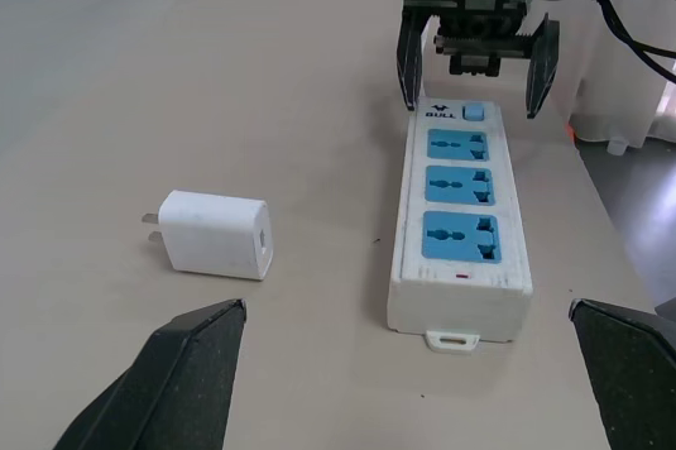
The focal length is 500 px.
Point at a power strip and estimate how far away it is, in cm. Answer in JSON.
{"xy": [459, 291], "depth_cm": 19.7}
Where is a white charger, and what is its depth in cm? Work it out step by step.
Pixel: (212, 234)
Edges: (159, 228), (272, 241)
Apparent size = √((272 - 159)² + (241 - 228)²) = 114 px
Real size ≈ 5.2 cm
Depth = focal length × real size / apparent size = 500 × 5.2 / 114 = 22.8 cm
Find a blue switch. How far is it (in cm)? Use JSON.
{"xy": [474, 110], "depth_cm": 29.6}
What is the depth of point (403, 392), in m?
0.195
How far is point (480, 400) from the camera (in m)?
0.193
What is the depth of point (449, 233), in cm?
21.8
